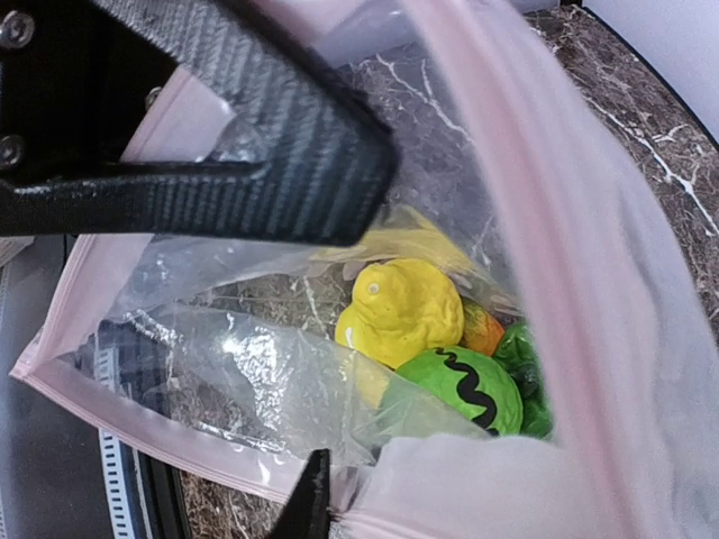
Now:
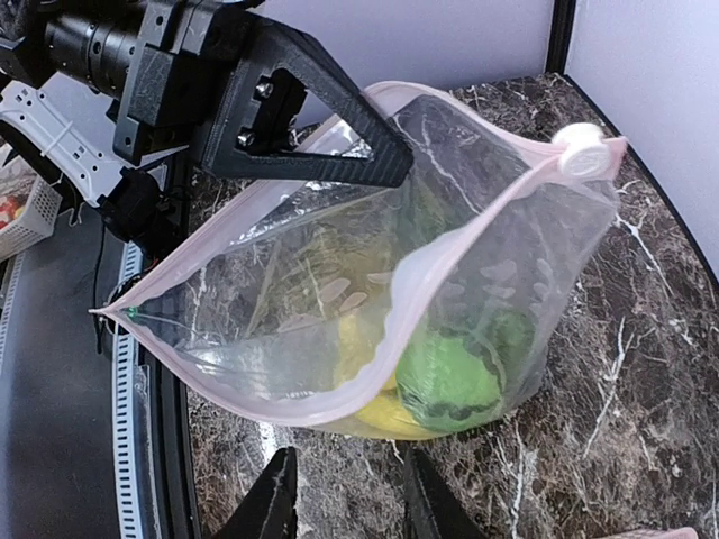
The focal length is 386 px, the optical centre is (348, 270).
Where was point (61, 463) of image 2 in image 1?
[58, 490]
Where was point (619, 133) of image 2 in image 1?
[654, 69]
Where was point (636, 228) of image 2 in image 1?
[689, 183]
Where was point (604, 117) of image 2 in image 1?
[636, 52]
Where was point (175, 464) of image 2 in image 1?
[166, 494]
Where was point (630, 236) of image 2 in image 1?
[684, 193]
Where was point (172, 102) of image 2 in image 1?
moved
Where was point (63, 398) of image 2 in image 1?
[53, 421]
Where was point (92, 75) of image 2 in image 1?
moved
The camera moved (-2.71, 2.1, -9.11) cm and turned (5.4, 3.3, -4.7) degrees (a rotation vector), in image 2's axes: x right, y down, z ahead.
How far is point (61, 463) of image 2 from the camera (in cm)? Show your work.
In image 1: (58, 490)
Lens distortion: too large to triangulate
Estimated depth ≈ 40.5 cm
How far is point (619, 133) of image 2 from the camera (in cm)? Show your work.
In image 1: (654, 69)
Lens distortion: too large to triangulate
Estimated depth ≈ 51.1 cm
